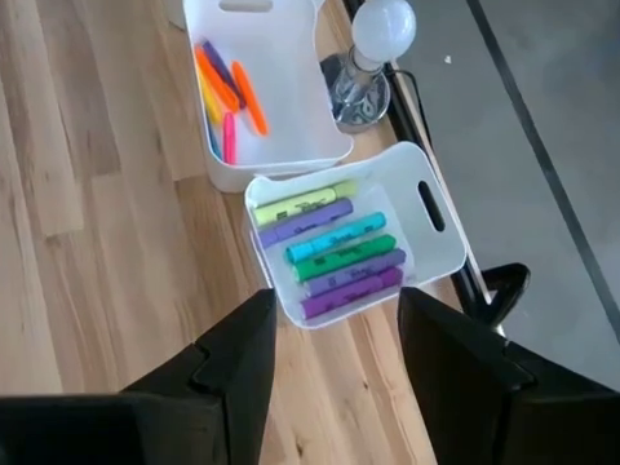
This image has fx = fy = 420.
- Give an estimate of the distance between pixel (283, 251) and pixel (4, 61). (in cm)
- 33.0 centimeters
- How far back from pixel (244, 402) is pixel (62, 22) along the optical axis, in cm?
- 35.7 centimeters
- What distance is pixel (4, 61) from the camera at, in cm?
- 39.8 centimeters
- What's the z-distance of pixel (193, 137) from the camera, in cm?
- 43.8 centimeters
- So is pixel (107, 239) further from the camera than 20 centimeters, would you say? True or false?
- true
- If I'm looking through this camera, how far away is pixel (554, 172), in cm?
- 176.4 centimeters
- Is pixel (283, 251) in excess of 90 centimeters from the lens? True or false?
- false
